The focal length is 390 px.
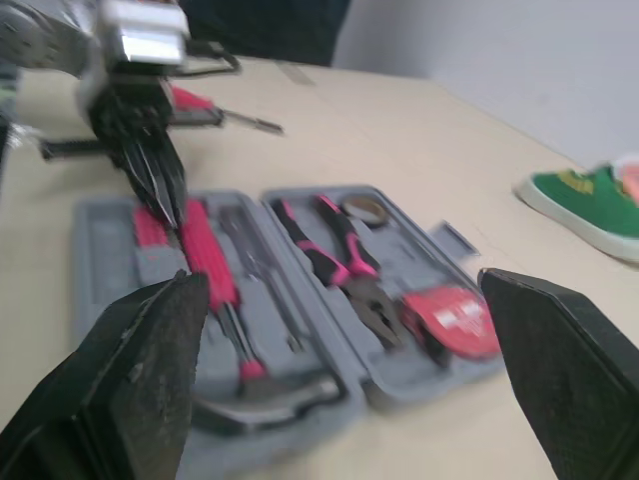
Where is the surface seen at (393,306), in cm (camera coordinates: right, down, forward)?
(4.6, 4.2, 25.3)

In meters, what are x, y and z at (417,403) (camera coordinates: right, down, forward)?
(0.052, 0.089, 0.214)

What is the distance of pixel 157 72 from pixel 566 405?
0.862ft

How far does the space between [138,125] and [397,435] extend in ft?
0.814

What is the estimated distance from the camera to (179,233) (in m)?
0.258

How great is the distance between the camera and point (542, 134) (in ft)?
2.394

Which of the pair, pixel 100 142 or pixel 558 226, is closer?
pixel 100 142

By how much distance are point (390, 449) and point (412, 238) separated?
17.2 centimetres

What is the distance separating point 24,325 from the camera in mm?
199

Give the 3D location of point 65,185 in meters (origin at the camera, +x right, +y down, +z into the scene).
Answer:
(-0.195, -0.042, 0.298)

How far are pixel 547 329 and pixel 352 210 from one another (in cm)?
27.3

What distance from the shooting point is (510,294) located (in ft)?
0.284

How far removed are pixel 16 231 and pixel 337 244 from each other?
0.212m

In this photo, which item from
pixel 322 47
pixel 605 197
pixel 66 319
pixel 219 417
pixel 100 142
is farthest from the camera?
pixel 322 47

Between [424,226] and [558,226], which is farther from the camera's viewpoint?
[558,226]

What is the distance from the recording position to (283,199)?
12.71 inches

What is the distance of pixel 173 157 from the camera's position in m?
0.278

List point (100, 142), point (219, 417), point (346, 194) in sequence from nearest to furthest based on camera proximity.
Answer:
point (219, 417) → point (100, 142) → point (346, 194)

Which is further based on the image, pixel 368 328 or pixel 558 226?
pixel 558 226

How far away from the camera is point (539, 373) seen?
0.247 ft

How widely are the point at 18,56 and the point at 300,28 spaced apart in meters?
0.657

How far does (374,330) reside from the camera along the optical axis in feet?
0.765

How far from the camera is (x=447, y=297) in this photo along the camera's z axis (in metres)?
0.259
